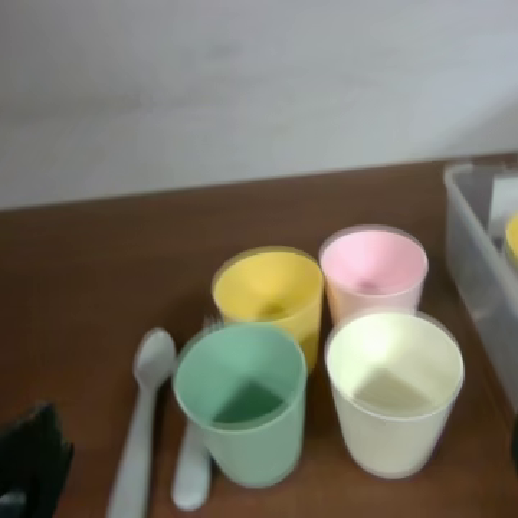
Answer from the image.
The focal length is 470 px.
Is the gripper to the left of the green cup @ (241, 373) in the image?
no
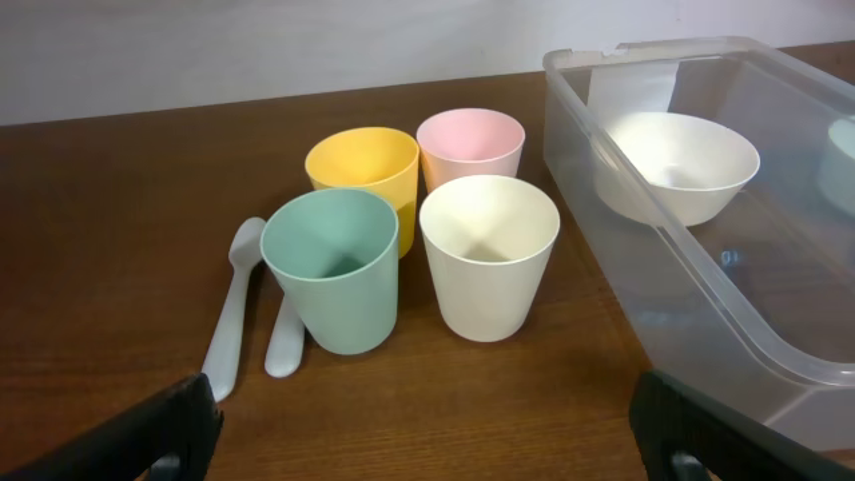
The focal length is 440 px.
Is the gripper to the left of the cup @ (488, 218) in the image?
yes
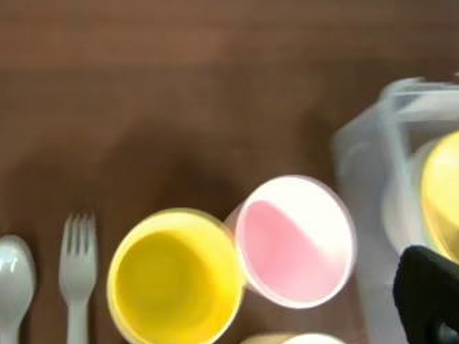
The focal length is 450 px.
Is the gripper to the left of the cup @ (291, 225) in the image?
yes
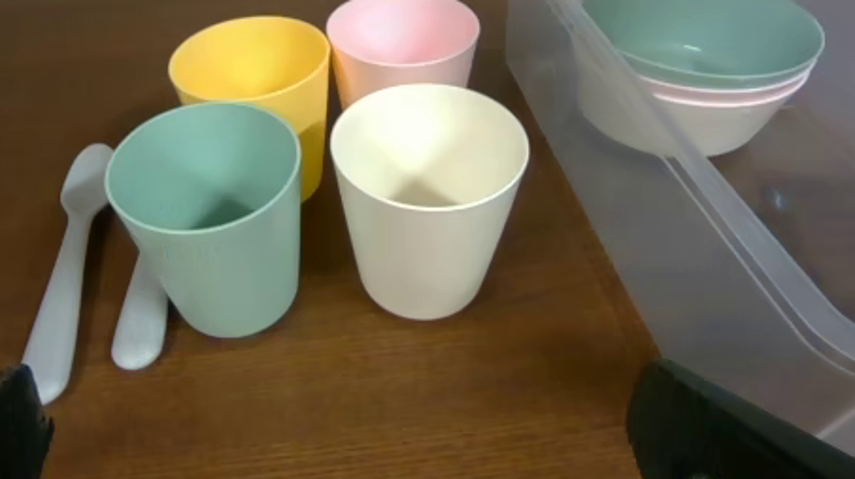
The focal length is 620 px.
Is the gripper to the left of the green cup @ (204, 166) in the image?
no
